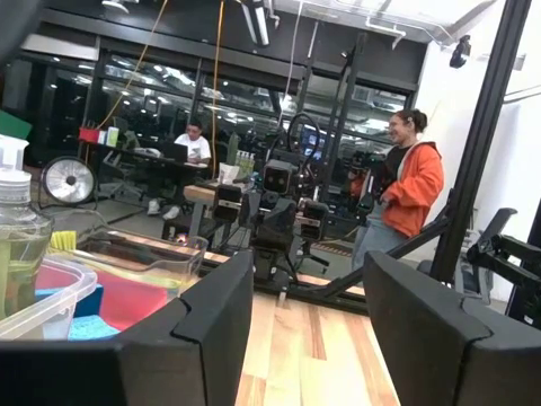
[request] How far away from the viewer does the surface at [502, 37] sit? Answer in a sentence.
[reply] The scene depth at the surface at [502, 37] is 0.67 m.
[request] Which of these is closer to the viewer: the surface at [206, 26] or the surface at [60, 199]? Answer in a sentence.
[reply] Comparing the surface at [206, 26] with the surface at [60, 199], the nearer to the camera is the surface at [60, 199].
[request] Depth order question: does the surface at [65, 191] come after the surface at [262, 364] going away from the camera? (Y/N)
[reply] Y
[request] Kindly provide the distance between the surface at [206, 26] and the surface at [400, 71]. Answer in a sentence.
[reply] The distance of the surface at [206, 26] from the surface at [400, 71] is about 2.45 m.
[request] Estimate the camera's range to the surface at [454, 125]. Answer in a sentence.
[reply] From where the picture was taken, the surface at [454, 125] is about 4.08 m away.
[request] What distance is the surface at [400, 71] from the camera at? Answer in a sentence.
[reply] Measured from the camera, the surface at [400, 71] is 4.45 m away.
